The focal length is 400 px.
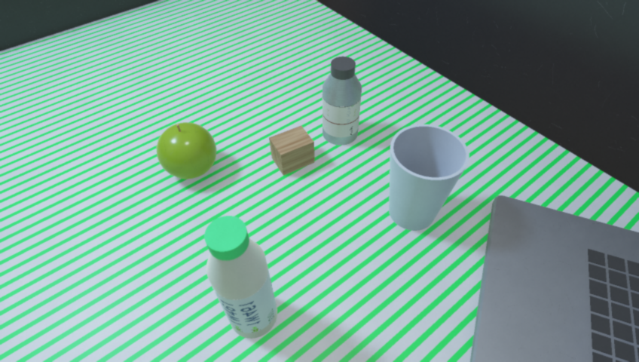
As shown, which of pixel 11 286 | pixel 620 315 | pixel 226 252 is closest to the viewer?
pixel 226 252

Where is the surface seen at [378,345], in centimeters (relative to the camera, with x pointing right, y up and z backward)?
(5.6, -15.5, -37.8)

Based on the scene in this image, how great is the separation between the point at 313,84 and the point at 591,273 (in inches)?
17.53

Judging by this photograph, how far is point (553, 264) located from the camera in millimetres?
418

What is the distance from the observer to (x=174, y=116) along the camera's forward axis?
59.2 centimetres

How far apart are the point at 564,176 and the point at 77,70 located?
2.490ft

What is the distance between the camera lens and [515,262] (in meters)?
0.420

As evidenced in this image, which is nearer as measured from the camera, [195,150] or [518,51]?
[195,150]

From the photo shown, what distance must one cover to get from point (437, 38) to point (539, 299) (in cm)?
62.1

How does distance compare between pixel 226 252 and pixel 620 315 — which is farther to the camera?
pixel 620 315

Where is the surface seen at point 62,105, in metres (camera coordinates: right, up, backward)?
(-0.392, 0.115, -0.609)

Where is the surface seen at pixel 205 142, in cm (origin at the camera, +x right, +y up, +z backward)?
(-13.7, 4.6, -48.0)

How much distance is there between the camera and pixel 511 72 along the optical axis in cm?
75.1

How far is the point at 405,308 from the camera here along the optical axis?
40.1cm

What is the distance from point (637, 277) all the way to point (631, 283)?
0.011 m

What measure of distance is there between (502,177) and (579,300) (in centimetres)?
17.1

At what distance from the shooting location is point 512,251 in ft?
1.404

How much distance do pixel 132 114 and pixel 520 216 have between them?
54.6 cm

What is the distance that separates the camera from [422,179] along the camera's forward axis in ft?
1.234

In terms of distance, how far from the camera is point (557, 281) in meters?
0.405

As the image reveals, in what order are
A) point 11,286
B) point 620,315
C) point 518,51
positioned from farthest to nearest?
point 518,51 → point 11,286 → point 620,315

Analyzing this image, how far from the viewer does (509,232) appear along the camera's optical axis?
1.454ft
